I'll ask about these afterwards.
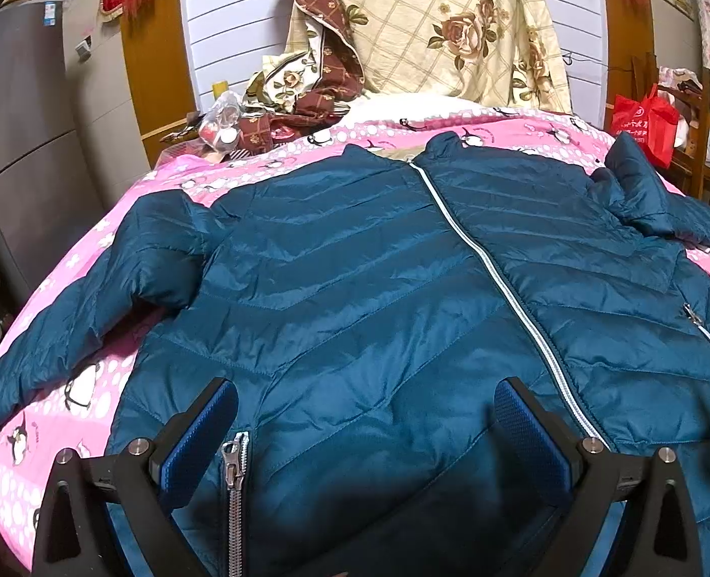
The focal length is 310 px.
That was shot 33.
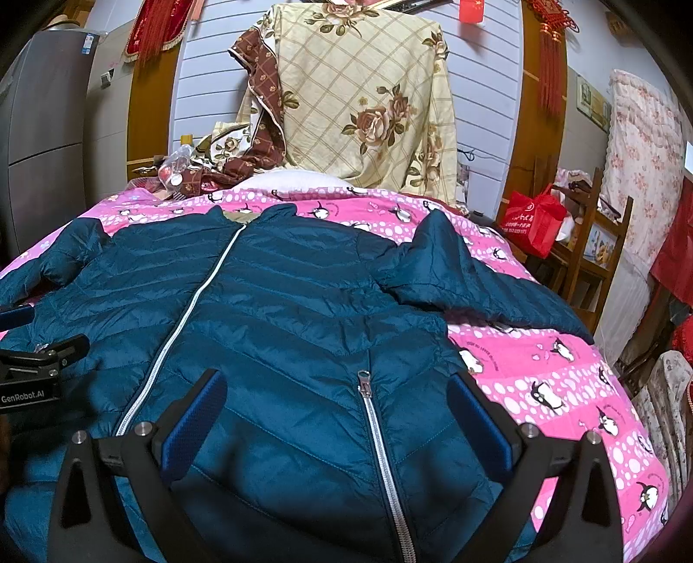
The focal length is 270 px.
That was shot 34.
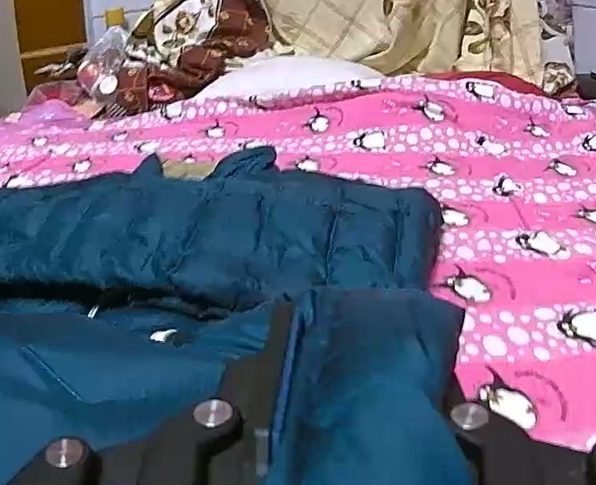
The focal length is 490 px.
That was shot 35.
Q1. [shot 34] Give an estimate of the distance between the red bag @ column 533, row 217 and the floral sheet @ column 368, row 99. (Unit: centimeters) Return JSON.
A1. {"value_cm": 83.8}

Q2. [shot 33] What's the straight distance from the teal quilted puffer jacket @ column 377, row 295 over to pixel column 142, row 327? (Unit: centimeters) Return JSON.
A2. {"value_cm": 19.8}

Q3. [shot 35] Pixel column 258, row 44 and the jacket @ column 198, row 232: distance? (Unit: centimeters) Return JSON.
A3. {"value_cm": 92.9}

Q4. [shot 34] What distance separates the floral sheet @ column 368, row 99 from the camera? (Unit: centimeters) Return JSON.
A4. {"value_cm": 81.6}

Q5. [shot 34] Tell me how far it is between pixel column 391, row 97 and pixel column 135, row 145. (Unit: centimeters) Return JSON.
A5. {"value_cm": 133.9}

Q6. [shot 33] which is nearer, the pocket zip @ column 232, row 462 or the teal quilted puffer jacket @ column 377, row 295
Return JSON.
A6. {"value": "pocket zip"}

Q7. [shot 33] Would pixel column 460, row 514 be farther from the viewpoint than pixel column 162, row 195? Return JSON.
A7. {"value": false}

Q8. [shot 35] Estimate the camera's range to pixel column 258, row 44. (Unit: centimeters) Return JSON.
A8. {"value_cm": 119.5}

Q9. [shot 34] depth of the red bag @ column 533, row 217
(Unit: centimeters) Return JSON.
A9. {"value_cm": 86.6}

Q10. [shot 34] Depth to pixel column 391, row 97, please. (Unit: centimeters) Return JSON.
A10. {"value_cm": 79.1}

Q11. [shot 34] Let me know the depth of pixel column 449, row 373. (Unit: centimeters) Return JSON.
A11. {"value_cm": 21.0}

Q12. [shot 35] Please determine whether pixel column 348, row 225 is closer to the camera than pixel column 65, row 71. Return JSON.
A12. {"value": true}

